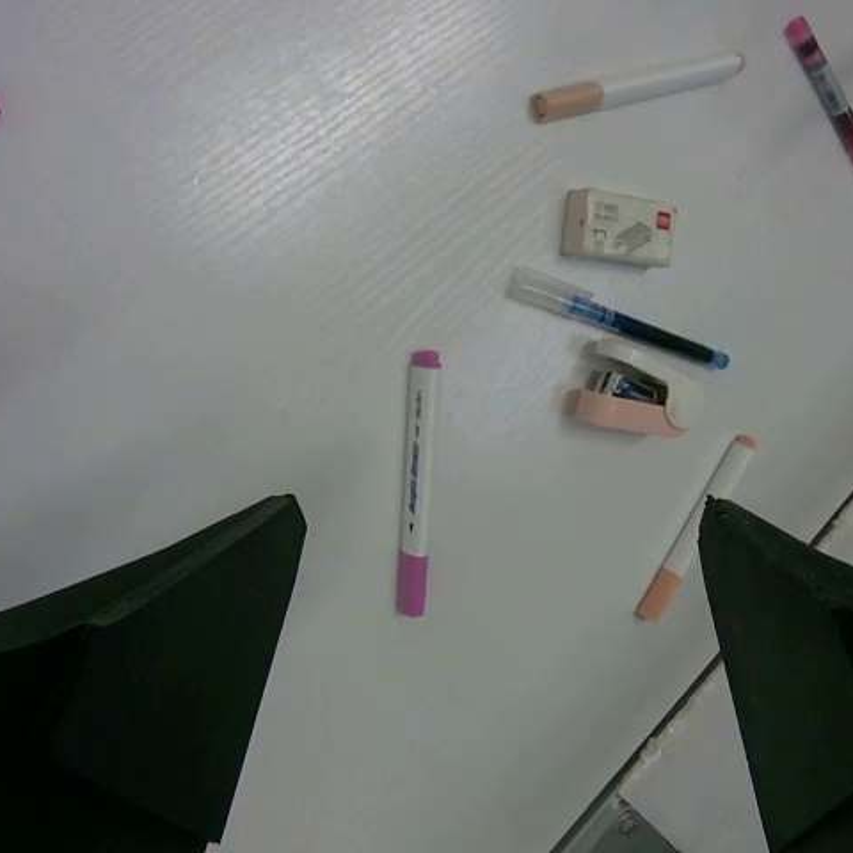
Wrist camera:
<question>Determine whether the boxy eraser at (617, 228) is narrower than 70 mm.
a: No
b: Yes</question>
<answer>b</answer>
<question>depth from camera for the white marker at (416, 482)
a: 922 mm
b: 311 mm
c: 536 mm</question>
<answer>b</answer>
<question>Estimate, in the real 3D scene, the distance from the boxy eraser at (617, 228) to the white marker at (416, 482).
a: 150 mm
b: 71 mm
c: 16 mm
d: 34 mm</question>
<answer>a</answer>
